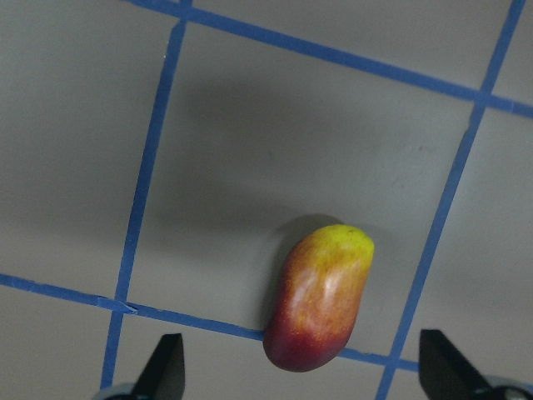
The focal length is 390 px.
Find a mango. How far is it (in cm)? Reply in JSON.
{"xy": [326, 268], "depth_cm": 26.9}
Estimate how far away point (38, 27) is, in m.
0.252
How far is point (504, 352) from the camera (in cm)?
32.2
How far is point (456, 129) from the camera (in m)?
0.277
